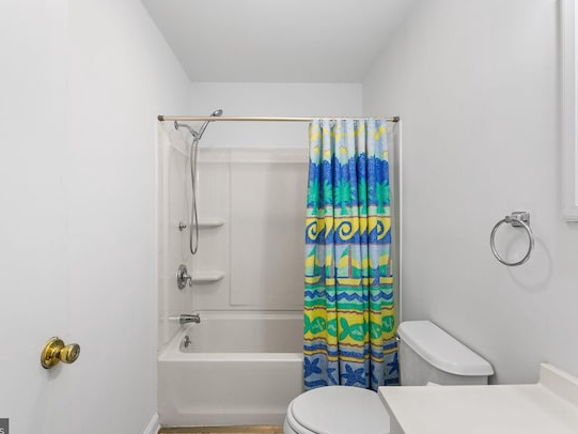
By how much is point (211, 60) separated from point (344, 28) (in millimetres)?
998

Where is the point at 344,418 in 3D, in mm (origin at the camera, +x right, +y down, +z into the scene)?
(221, 810, 1350)

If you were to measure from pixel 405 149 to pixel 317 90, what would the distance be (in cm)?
123

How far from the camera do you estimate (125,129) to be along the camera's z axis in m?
1.53

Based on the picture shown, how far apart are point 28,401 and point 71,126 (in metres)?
0.83

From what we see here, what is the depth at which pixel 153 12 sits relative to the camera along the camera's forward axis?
5.97 ft

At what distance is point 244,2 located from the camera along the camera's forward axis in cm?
177

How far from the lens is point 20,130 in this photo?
650 mm

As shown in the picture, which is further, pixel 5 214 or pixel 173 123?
pixel 173 123

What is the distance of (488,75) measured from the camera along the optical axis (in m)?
1.23

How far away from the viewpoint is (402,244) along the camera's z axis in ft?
6.66

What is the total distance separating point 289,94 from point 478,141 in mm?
1896

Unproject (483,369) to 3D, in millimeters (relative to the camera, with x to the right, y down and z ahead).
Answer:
(674, 529, 1185)

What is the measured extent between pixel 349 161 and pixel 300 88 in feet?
4.24

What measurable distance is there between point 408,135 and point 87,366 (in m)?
1.92

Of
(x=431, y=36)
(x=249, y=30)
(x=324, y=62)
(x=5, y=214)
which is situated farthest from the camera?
(x=324, y=62)

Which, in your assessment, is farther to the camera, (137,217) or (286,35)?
(286,35)

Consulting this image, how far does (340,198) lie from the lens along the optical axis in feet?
6.18

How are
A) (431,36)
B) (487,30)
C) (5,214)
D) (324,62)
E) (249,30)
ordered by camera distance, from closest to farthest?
(5,214)
(487,30)
(431,36)
(249,30)
(324,62)

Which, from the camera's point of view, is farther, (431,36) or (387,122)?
(387,122)

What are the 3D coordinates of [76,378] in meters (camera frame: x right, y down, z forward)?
(-0.75, 0.57, 1.14)

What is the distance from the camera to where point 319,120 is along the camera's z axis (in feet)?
6.35

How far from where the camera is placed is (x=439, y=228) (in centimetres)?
159
